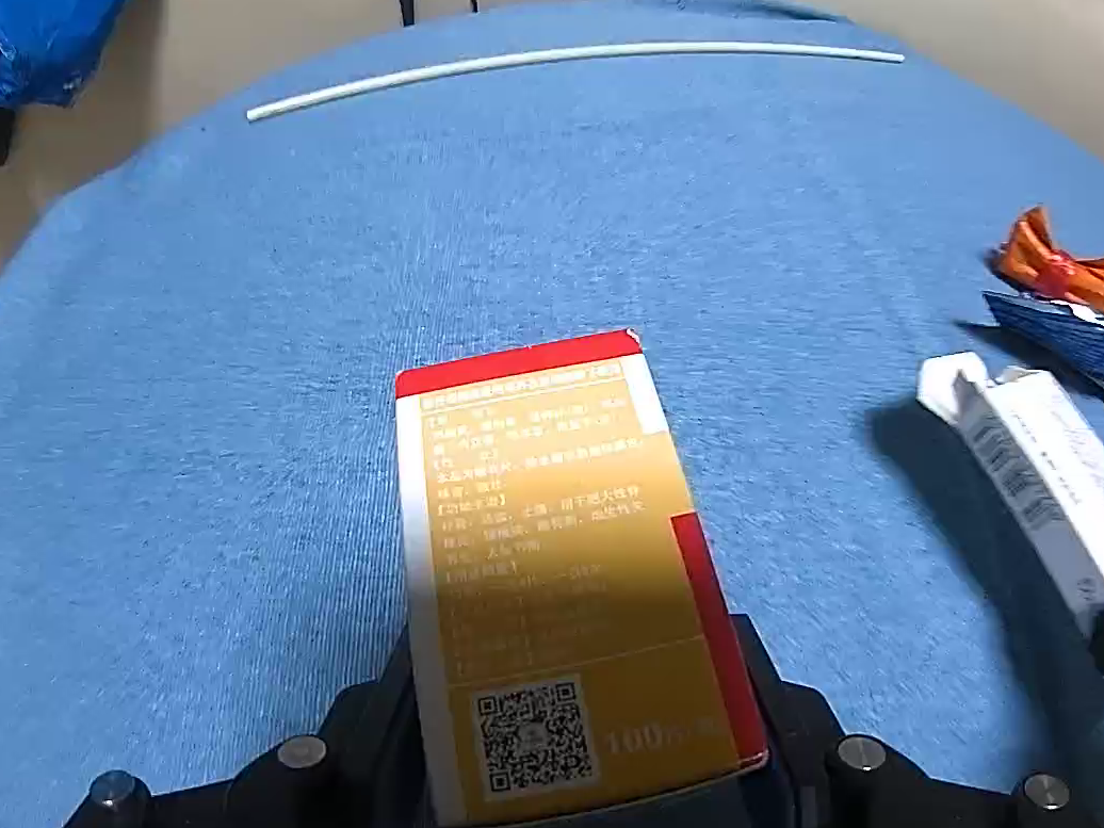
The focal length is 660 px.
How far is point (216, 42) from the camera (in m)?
0.554
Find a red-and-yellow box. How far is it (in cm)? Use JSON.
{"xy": [563, 572], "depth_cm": 9.6}
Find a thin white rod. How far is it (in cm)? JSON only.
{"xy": [577, 53], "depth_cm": 39.2}
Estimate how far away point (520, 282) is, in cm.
23.6
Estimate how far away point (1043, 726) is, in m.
0.138
